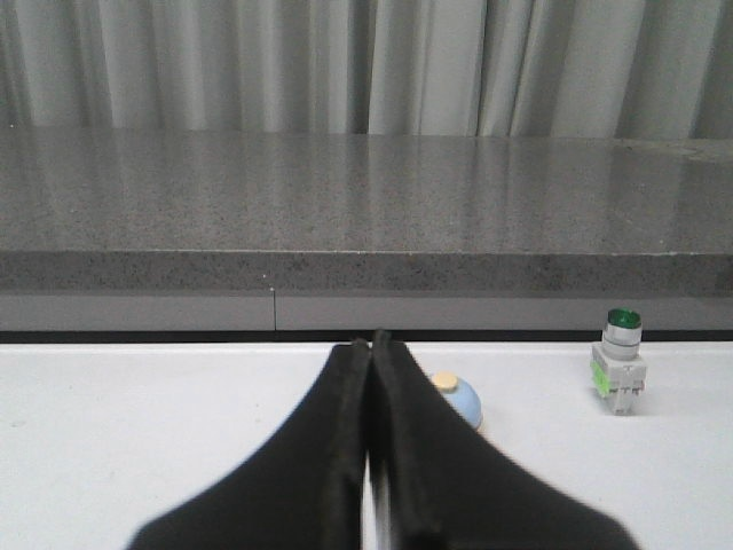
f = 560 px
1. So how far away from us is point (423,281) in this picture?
53.1 centimeters
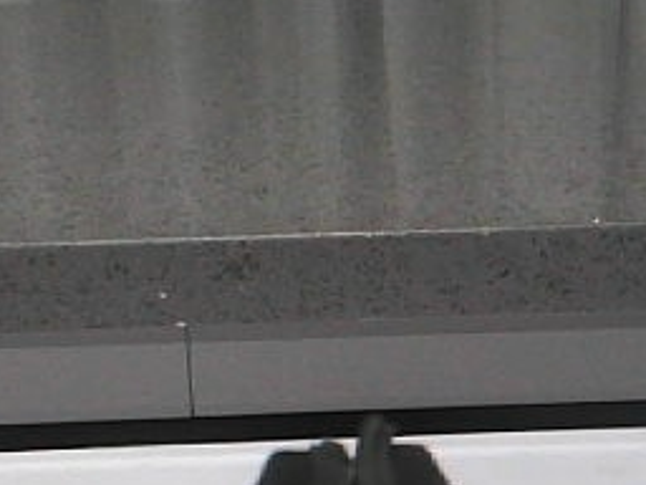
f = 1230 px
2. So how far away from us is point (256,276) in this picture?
51.9 centimeters
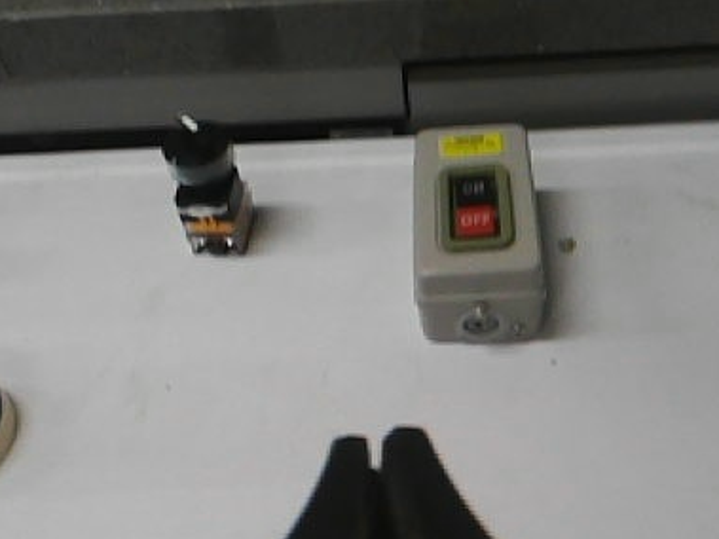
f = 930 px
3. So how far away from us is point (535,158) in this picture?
52.6 centimeters
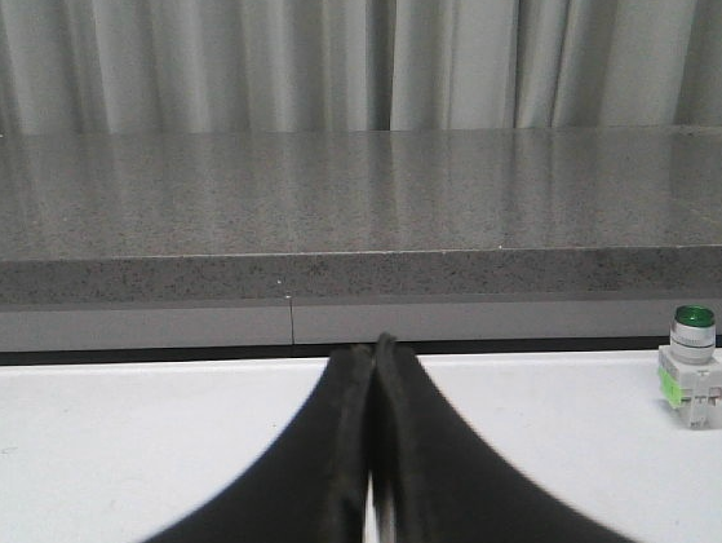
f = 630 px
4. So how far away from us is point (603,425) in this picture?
45.3 centimeters
